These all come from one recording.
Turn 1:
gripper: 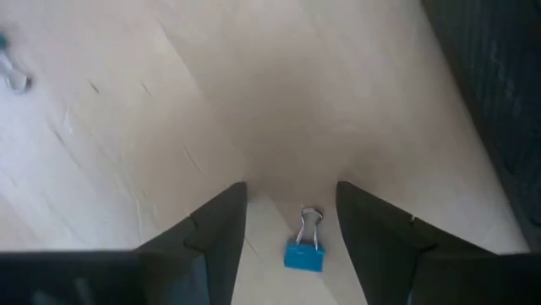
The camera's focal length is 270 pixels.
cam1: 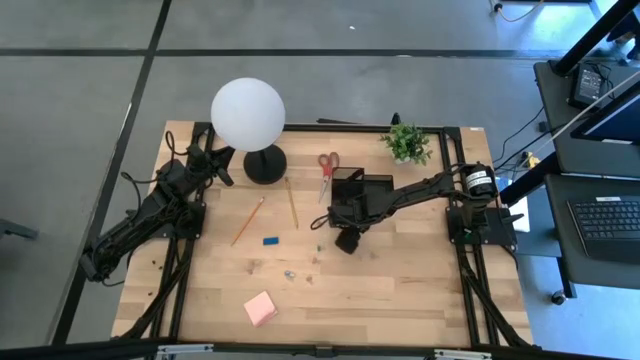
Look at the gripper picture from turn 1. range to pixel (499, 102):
0.094 metres
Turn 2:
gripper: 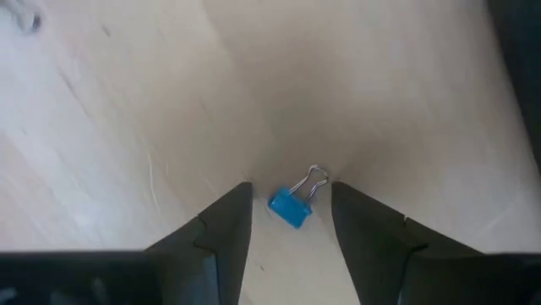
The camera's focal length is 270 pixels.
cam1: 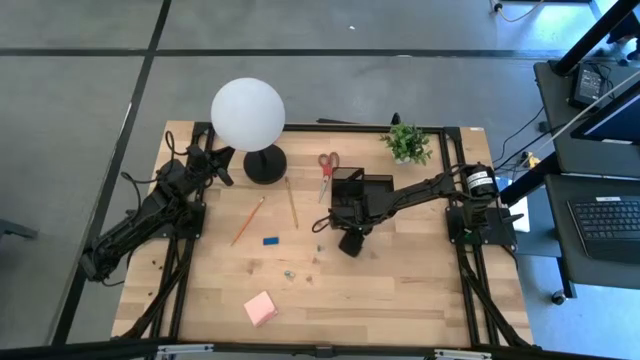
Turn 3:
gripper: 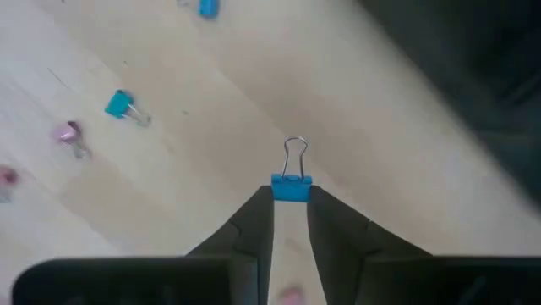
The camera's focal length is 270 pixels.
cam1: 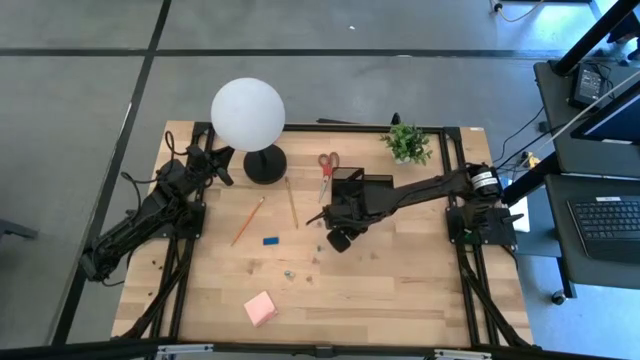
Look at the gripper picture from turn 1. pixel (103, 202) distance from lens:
0.106 metres
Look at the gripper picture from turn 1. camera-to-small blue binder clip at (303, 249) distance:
0.106 metres
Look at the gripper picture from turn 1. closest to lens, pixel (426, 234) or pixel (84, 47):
pixel (426, 234)
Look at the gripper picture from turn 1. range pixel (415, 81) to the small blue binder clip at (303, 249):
0.073 metres
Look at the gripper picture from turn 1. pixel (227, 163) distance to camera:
0.102 metres
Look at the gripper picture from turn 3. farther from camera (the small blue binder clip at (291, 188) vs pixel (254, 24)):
pixel (254, 24)
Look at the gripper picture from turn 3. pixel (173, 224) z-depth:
0.193 metres
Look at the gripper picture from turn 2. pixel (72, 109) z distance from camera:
0.097 metres
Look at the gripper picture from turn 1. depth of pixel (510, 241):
0.108 metres
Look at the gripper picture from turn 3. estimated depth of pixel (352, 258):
0.071 metres
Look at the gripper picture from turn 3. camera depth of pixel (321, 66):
0.166 metres
